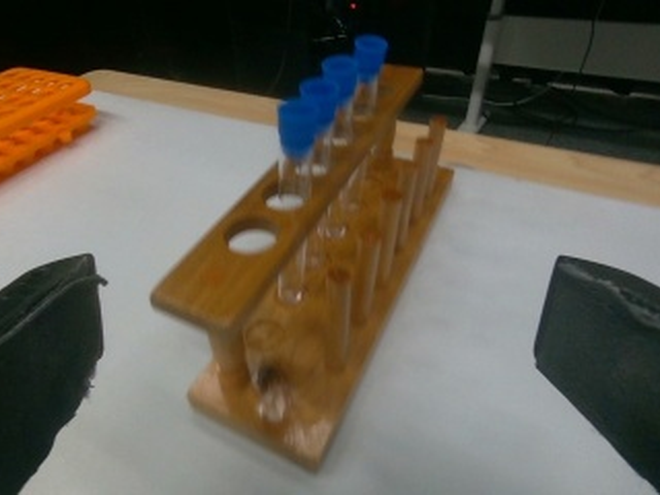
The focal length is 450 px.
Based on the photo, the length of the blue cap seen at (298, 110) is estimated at 2.1 cm.
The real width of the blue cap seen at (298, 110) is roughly 1.4 cm.
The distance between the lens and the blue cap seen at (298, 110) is 17.5 cm.
